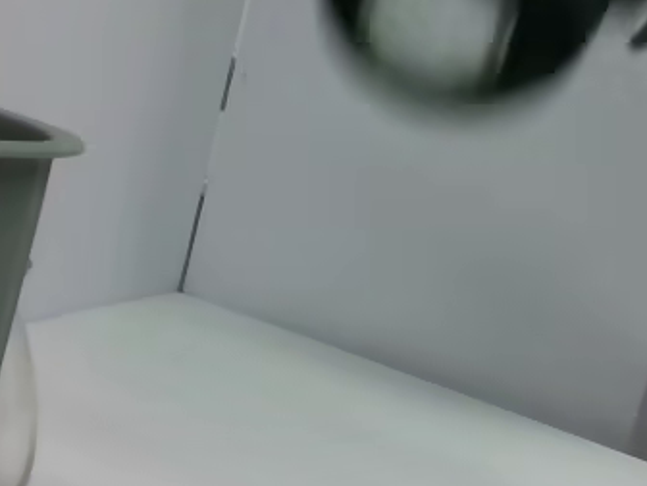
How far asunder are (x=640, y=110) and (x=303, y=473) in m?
0.404

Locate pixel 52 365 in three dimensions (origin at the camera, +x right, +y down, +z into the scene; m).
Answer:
(-0.173, 0.078, 0.744)

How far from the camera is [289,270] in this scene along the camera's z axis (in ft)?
3.224

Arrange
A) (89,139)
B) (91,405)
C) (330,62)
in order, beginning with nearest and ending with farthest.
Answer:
(91,405)
(89,139)
(330,62)

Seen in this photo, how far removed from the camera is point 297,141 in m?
0.972

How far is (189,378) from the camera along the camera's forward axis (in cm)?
78.7

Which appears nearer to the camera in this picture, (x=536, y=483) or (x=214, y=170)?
(x=536, y=483)

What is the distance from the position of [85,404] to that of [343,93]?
1.236 feet

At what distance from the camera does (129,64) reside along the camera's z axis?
847 millimetres

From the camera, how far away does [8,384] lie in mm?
503

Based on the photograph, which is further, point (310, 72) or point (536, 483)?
point (310, 72)

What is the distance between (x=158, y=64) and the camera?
2.895 ft

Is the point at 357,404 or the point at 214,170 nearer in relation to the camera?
the point at 357,404

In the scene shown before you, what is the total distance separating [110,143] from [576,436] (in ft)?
1.339

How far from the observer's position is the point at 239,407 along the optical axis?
75.5 cm

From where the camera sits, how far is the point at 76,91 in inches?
31.24

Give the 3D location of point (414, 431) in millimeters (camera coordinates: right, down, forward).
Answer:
(63, 129, 803)

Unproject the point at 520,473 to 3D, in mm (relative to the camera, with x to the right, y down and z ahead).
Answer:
(129, 151, 772)

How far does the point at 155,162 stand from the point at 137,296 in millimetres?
113

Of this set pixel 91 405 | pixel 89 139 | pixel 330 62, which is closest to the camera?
pixel 91 405

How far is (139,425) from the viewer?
680mm

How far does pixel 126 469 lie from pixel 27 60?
277 millimetres

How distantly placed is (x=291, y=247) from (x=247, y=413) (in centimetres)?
25.5
